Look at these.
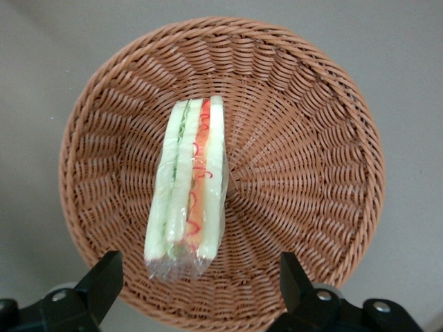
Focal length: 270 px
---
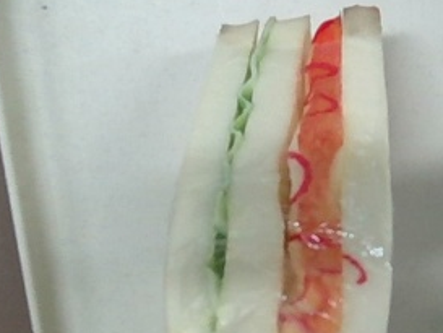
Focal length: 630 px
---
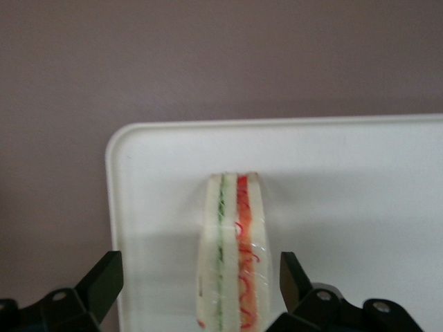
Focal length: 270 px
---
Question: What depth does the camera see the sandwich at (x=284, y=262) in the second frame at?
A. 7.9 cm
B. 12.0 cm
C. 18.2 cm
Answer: B

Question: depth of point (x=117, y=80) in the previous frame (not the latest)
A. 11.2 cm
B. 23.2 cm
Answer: B

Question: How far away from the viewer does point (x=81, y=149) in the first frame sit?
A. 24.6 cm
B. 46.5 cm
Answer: A

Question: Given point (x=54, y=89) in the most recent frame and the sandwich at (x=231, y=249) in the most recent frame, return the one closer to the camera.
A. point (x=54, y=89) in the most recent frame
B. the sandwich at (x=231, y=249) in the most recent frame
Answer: B

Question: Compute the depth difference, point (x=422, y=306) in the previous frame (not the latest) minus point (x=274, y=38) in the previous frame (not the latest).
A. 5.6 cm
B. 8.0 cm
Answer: A

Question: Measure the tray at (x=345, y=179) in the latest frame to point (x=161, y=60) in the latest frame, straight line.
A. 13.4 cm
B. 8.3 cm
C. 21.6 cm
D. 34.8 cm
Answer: C

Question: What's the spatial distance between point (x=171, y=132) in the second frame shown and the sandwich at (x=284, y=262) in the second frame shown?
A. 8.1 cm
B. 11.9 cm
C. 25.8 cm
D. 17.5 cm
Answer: B

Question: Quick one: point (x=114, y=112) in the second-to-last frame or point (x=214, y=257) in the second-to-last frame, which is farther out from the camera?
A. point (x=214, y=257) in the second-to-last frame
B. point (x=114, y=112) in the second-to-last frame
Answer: B

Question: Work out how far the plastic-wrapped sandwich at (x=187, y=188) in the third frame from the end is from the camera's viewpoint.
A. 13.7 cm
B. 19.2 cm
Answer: B

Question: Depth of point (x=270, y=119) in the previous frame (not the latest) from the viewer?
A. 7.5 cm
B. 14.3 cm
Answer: B

